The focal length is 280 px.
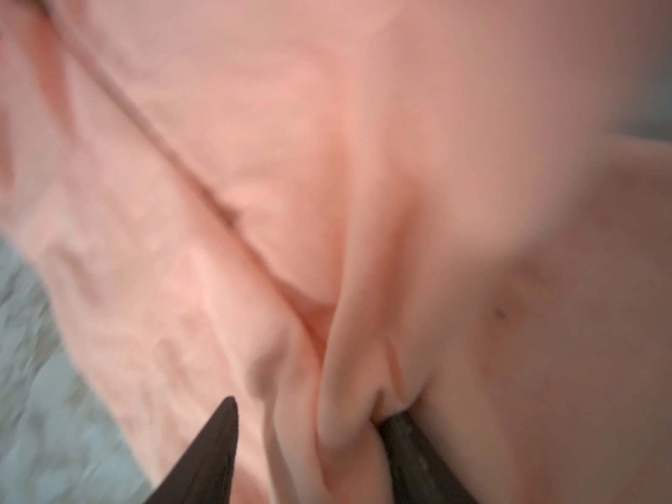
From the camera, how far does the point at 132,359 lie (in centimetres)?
13.1

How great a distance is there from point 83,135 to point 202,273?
106 millimetres

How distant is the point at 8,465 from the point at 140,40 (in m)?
0.265

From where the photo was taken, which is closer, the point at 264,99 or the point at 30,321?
the point at 264,99

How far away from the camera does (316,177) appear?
9.3 cm

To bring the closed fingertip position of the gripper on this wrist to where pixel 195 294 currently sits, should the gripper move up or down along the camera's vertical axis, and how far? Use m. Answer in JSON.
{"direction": "up", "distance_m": 0.033}

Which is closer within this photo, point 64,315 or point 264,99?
point 264,99

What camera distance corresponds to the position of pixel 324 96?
9.0 cm

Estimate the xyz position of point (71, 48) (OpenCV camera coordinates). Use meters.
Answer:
(-0.144, -0.104, 0.139)

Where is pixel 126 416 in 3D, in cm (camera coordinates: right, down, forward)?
(-10.7, 7.9, 13.5)

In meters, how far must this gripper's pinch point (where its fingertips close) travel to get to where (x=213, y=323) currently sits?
0.049

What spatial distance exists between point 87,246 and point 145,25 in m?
0.106

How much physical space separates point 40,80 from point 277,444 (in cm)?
21.5

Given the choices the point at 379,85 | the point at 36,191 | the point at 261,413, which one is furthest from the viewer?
the point at 36,191

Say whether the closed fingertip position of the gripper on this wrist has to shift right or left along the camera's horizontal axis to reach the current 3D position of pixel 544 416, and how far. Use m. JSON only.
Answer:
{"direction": "right", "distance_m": 0.069}

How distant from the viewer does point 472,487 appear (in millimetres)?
89

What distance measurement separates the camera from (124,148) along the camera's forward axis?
0.127 metres

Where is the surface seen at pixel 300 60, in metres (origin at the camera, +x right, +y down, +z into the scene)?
(-0.012, -0.060, 0.093)

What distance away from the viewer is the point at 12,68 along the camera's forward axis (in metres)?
0.148

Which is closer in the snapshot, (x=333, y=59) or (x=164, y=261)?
(x=333, y=59)

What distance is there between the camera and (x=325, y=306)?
10.1cm

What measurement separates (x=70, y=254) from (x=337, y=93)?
0.164m

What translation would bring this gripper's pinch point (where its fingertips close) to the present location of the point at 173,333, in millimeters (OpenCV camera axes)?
(-64, -15, 28)

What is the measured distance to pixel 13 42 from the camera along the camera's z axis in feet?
0.486

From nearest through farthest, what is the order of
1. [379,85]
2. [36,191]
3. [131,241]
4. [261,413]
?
[379,85] < [261,413] < [131,241] < [36,191]

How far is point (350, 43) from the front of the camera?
0.279ft

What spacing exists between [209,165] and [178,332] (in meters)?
0.070
